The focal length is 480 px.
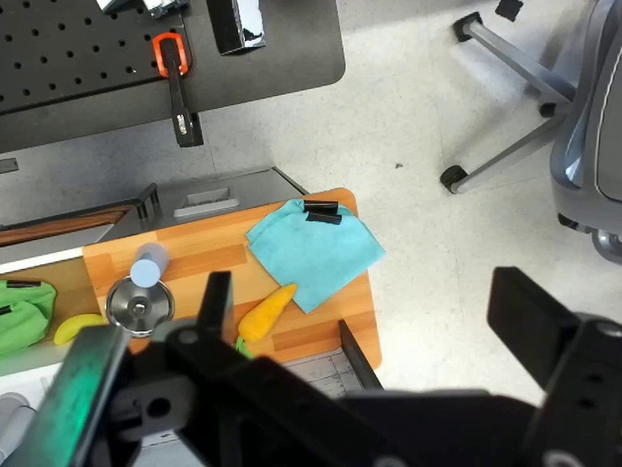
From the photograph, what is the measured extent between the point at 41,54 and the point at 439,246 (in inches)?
42.80

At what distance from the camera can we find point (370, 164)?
1280mm

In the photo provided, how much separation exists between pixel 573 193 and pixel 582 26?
720 mm

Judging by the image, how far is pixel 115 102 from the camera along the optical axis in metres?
0.606

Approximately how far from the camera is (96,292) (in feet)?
2.182

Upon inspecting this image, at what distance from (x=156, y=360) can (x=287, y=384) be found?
0.125ft

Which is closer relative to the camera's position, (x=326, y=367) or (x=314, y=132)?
(x=326, y=367)

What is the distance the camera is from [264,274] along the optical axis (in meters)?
0.700

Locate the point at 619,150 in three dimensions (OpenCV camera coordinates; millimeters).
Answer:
(457, -124, 737)

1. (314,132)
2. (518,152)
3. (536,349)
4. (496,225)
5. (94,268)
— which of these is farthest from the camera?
(496,225)

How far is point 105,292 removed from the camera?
66.7 cm

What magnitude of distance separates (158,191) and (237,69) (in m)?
0.660

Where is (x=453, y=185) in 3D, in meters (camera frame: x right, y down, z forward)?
(0.374, -0.127, 1.275)

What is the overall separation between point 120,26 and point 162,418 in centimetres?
59.0

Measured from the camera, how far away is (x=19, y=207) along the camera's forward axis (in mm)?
1159

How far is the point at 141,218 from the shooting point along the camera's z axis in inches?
31.09

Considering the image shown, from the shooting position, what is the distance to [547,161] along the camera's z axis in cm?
136.5

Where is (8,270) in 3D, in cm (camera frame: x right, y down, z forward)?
(-42.5, 5.1, 64.3)

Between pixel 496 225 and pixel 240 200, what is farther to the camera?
pixel 496 225

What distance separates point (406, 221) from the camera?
4.374 ft

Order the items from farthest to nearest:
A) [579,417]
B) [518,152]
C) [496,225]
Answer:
[496,225] > [518,152] > [579,417]

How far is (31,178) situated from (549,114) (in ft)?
4.429

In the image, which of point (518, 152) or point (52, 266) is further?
point (518, 152)
